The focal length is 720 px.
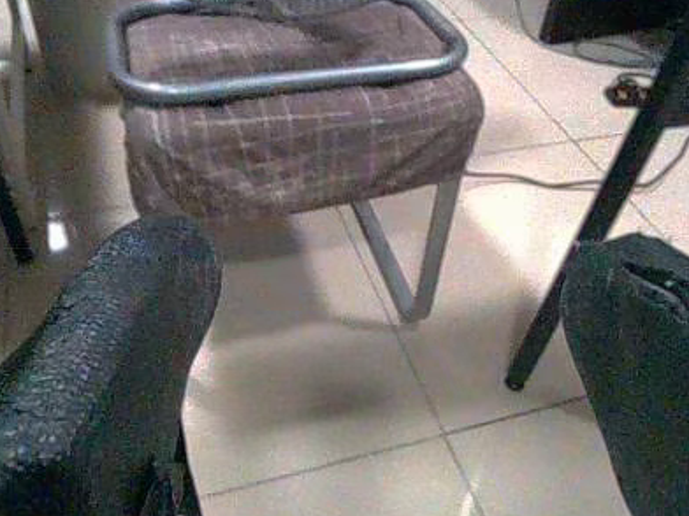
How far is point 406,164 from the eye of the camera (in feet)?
2.568

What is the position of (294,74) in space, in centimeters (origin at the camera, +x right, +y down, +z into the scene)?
(-5.1, -18.6, 71.3)

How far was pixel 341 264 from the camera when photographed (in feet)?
3.613

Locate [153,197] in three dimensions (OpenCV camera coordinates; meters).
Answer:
(-0.191, -0.061, 0.711)

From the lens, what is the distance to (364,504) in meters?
0.864

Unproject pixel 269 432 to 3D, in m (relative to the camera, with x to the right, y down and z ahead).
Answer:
(-0.093, 0.215, 0.906)

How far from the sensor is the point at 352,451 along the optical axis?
902mm

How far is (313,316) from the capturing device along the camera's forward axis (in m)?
1.030

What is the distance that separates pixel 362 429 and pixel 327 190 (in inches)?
12.90

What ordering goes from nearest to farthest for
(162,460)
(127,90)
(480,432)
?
(162,460)
(127,90)
(480,432)

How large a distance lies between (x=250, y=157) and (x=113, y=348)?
2.138 feet

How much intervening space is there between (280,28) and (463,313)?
1.625ft

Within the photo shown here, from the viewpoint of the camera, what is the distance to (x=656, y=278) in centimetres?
8.5

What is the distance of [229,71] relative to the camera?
0.729 metres

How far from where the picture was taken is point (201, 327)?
0.098m

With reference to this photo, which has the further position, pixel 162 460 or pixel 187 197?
pixel 187 197

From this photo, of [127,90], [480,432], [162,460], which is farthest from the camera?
[480,432]

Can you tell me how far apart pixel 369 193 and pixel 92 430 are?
0.742 m

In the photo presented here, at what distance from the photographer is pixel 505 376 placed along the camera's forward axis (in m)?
0.993

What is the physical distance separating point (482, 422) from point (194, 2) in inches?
24.83

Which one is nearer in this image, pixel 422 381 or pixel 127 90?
pixel 127 90

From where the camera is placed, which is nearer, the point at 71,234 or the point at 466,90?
the point at 466,90

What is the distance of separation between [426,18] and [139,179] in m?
0.391
